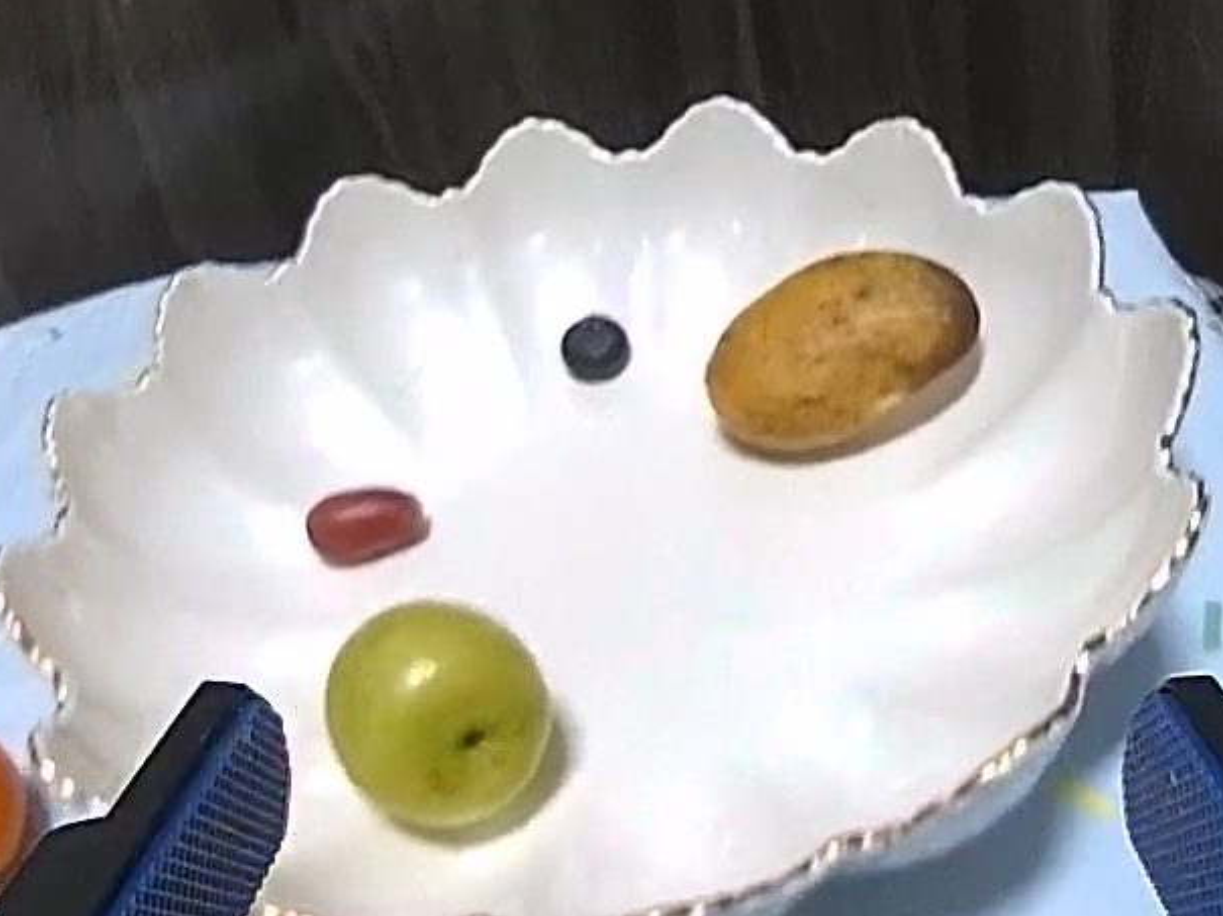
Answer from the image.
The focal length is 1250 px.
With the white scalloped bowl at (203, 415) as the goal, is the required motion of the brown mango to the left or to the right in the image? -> left
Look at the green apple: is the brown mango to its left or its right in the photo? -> right
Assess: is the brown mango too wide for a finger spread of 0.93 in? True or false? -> true
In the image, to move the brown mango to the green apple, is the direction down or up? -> down
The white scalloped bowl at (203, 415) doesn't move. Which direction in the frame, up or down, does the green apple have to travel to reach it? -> up
